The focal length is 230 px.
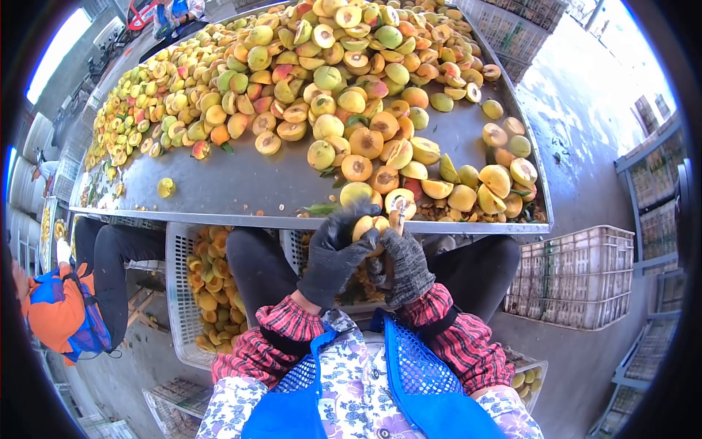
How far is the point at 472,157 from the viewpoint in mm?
476

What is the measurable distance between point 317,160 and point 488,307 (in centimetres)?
46.8

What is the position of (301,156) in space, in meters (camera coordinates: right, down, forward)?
(-0.112, -0.136, 0.501)

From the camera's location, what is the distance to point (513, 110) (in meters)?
0.481

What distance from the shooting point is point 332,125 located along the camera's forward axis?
0.446 metres

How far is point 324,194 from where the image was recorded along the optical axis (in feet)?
1.523

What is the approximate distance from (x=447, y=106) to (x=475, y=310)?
19.41 inches

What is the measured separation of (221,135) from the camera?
19.80 inches

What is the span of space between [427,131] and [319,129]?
0.848 ft

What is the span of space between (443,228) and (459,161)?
0.193 metres

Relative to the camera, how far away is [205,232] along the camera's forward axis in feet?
2.232

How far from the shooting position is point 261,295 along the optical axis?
38.4 centimetres

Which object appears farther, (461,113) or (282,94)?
(461,113)

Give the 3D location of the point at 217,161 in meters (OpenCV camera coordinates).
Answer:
(-0.349, -0.144, 0.508)

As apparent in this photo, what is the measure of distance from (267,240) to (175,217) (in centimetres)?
26.1

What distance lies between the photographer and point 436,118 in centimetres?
50.7

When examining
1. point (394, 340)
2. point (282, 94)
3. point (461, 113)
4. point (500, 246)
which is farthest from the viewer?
point (461, 113)

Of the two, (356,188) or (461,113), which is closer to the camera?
(356,188)

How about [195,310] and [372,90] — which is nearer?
[372,90]

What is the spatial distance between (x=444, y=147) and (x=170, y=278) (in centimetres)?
93.0

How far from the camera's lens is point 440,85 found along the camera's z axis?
540 millimetres

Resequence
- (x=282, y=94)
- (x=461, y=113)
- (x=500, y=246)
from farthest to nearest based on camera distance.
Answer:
1. (x=461, y=113)
2. (x=282, y=94)
3. (x=500, y=246)

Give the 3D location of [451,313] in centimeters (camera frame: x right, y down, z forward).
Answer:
(14.6, 14.0, 27.9)
